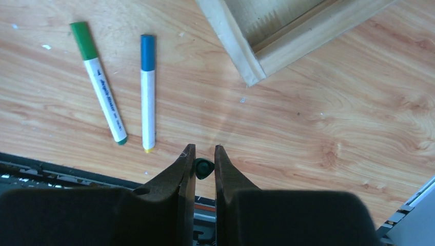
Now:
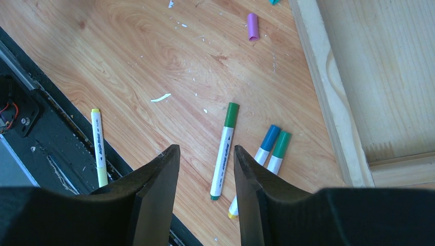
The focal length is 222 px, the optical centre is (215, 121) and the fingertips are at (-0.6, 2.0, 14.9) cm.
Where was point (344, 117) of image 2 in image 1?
[213, 3]
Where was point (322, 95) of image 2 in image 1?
out of view
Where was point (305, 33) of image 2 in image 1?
out of view
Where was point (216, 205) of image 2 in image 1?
[128, 145]
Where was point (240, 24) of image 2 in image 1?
out of view
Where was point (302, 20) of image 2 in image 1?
out of view
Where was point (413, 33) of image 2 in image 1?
out of view
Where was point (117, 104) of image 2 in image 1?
out of view
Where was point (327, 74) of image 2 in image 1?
out of view
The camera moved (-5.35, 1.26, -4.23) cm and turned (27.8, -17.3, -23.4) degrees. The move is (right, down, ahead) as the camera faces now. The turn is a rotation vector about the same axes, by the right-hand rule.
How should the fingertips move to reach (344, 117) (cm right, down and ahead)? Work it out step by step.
Match in image 1: (213, 3)
Lens distortion: small
With the camera's turn undone = (213, 3) rotated by (-27.8, 17.3, 23.4) degrees = (302, 137)
Shift in x = 302 - 344 = -42 px
Pixels from centre = 302 - 215 = 87 px
Depth = (focal length * move right - pixels from centre * move ahead) / shift = (222 * (-5.35) - 87 * (-4.23)) / (-42) = (-1187.7 - (-368.01)) / (-42) = -819.69 / (-42) = 19.5 cm
Right of the camera = (x - centre x) * depth / focal length = (344 - 215) * 19.5 / 222 = 11.3 cm
Down from the camera = (y - centre y) * depth / focal length = (117 - 121) * 19.5 / 222 = -0.4 cm
From the fingertips = (right, down, depth) - fingertips = (11.3, -0.4, 19.5) - (-0.6, 2.0, 14.9) = (11.9, -2.4, 4.6) cm
Between the fingers? no
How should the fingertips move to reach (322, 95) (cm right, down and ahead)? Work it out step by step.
Match in image 1: out of view, so can't triangulate
Depth by eye ~ 21.0 cm
Right of the camera ~ 10.3 cm
Down from the camera ~ -2.5 cm
From the fingertips = (right, down, depth) - fingertips = (10.3, -2.5, 21.0) - (-0.6, 2.0, 14.9) = (10.9, -4.5, 6.1) cm
Between the fingers? no
